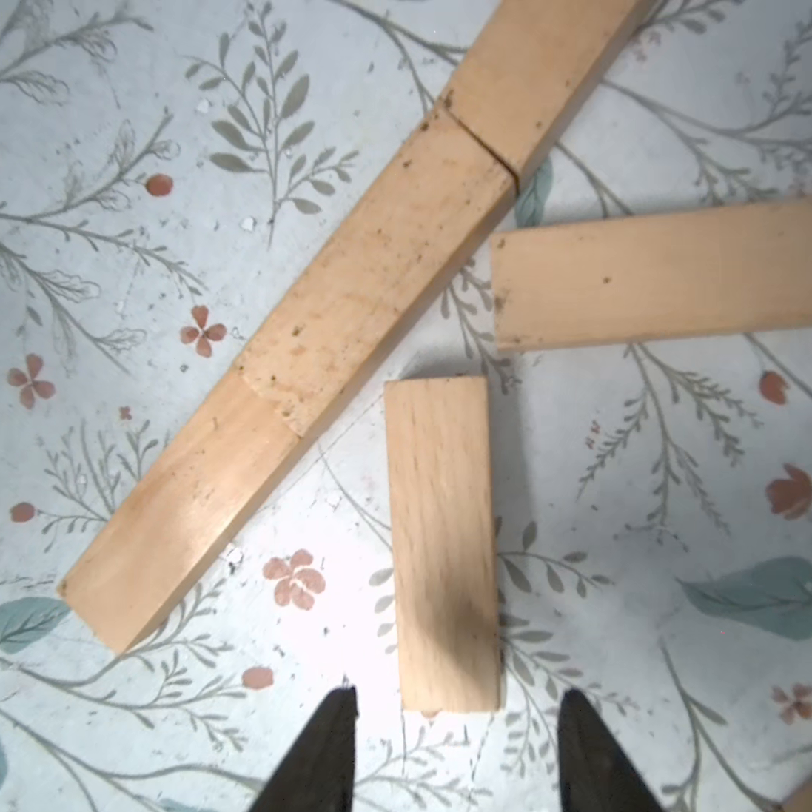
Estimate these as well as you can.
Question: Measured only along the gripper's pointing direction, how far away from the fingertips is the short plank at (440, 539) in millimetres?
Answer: 33 mm

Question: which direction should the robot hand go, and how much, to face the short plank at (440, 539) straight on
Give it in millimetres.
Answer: left by 6 mm, up by 14 mm

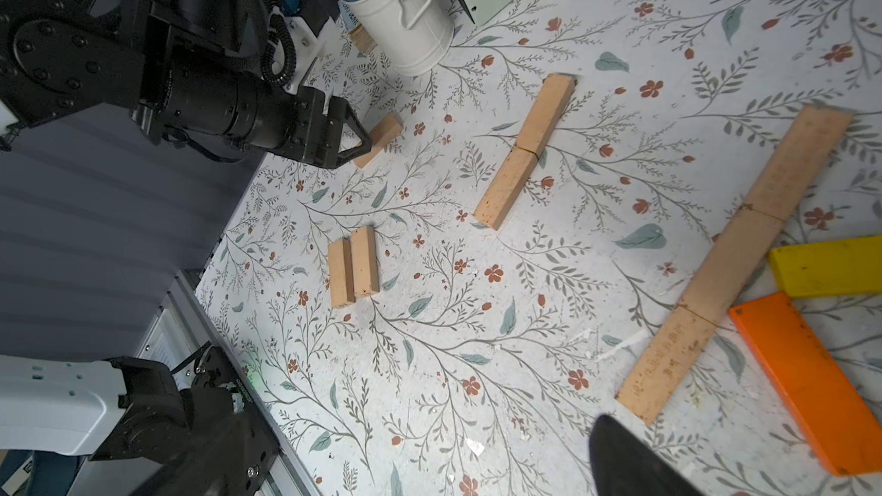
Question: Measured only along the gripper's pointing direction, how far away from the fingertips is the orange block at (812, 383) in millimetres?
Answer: 80 mm

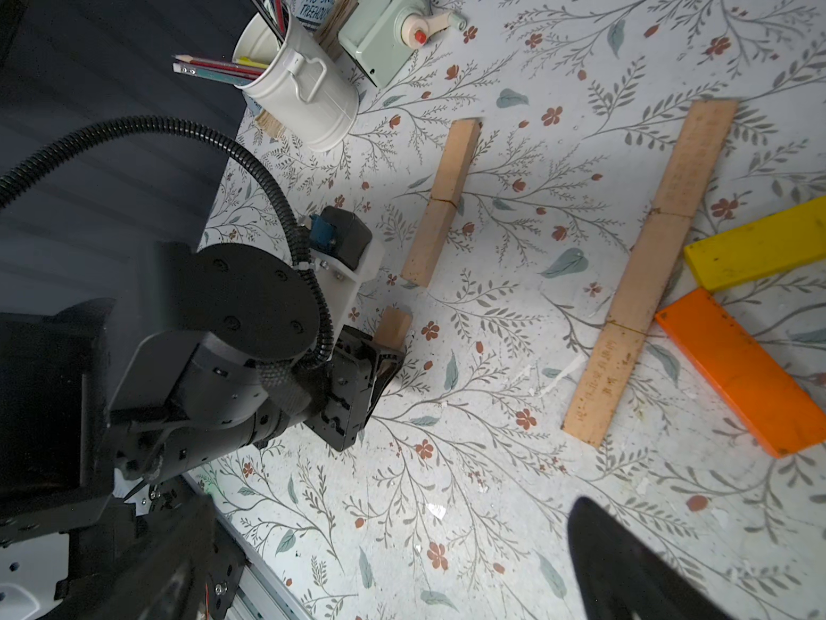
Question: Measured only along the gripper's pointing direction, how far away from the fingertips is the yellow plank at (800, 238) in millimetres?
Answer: 136 mm

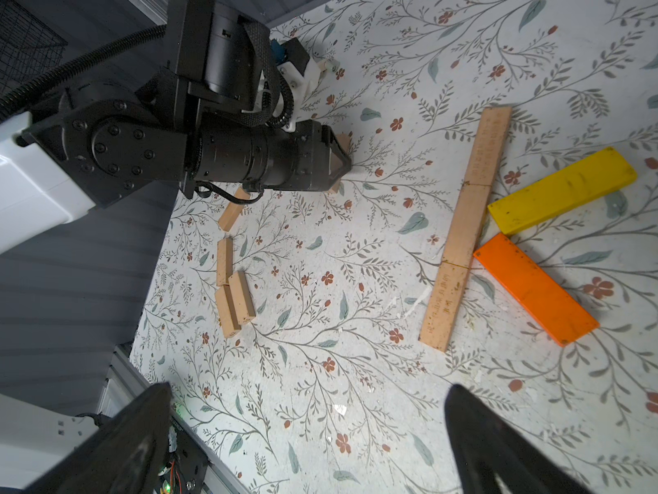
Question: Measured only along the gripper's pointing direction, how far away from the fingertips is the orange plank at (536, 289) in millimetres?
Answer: 122 mm

